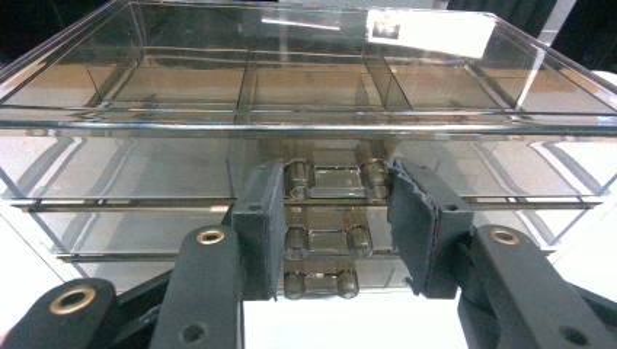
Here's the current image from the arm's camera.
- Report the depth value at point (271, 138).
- 8.5 cm.
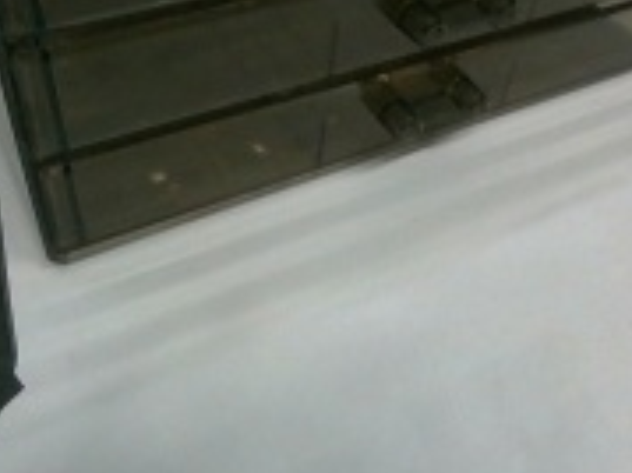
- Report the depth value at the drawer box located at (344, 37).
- 19.9 cm.
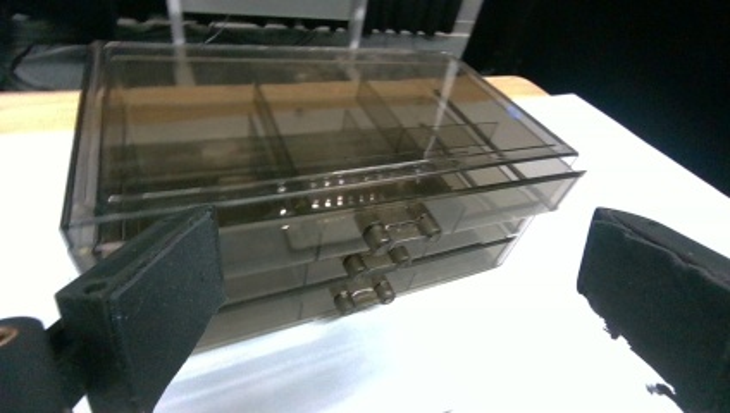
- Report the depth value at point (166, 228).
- 7.3 cm.
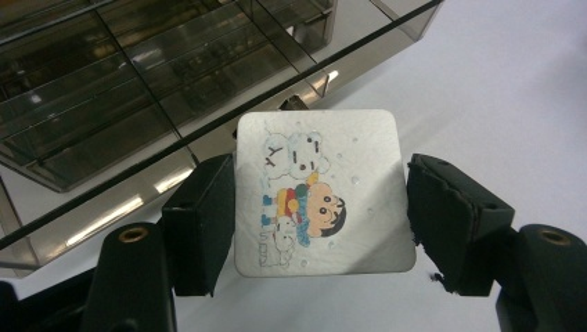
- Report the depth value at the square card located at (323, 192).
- 8.9 cm.
